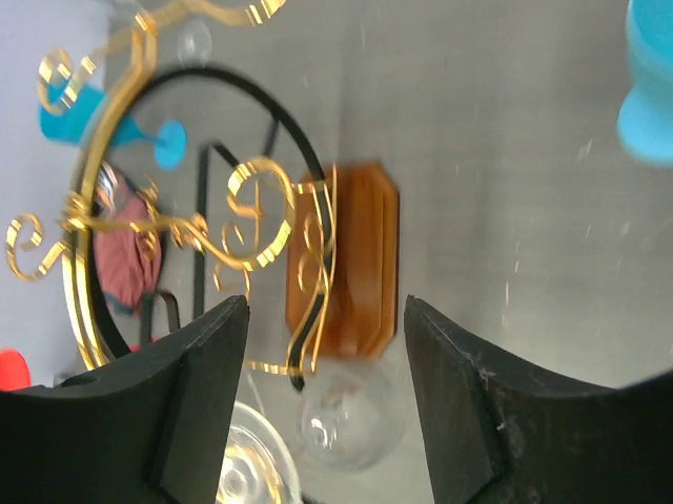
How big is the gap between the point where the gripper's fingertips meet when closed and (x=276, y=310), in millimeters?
369

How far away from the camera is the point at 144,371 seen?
0.080 meters

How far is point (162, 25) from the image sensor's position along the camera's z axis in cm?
65.5

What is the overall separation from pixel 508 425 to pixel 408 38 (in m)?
0.452

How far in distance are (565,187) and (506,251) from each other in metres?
0.072

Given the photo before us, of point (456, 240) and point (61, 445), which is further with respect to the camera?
point (456, 240)

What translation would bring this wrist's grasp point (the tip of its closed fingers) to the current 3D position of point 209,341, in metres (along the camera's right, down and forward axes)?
(-0.028, 0.004, -0.045)

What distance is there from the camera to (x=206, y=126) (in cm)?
59.3

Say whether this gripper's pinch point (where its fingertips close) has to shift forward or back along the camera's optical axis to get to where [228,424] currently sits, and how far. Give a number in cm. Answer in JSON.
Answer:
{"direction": "back", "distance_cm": 2.6}

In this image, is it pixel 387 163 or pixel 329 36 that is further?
pixel 329 36

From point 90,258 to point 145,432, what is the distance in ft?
0.589

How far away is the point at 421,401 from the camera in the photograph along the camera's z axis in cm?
12.5

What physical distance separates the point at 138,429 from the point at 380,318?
14.38 inches

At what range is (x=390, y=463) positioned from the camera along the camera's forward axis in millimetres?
420

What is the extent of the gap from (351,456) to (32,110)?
0.772 metres

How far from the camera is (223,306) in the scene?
13.2 cm

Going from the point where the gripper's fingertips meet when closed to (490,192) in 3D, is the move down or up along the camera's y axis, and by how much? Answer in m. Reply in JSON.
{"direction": "up", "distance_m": 0.077}

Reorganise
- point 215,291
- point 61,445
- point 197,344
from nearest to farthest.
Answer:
point 61,445, point 197,344, point 215,291

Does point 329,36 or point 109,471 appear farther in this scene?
point 329,36

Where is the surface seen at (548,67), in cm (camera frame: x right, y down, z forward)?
(19.1, -16.6, 35.9)

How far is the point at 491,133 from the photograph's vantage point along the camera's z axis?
0.383 m

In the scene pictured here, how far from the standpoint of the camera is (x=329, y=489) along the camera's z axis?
0.457 metres

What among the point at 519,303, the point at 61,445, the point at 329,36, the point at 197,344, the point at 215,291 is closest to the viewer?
the point at 61,445

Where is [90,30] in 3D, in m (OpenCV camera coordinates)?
(-0.460, -0.433, 0.782)

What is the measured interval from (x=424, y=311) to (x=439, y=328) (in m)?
0.016

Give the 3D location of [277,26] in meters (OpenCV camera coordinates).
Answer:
(-0.069, -0.298, 0.530)

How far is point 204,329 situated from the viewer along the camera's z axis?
109 mm
